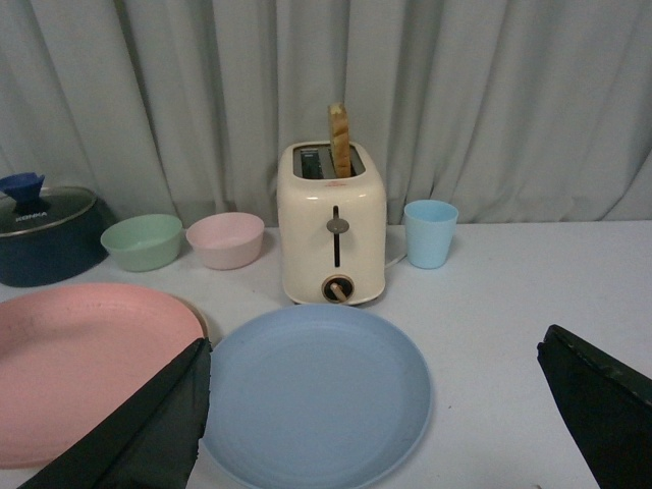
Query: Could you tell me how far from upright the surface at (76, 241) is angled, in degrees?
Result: roughly 2 degrees
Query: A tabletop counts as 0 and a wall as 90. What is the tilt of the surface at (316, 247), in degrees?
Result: roughly 89 degrees
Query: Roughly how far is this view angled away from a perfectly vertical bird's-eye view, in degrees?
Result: roughly 61 degrees
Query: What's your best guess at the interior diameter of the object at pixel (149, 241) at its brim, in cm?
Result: roughly 10.7 centimeters
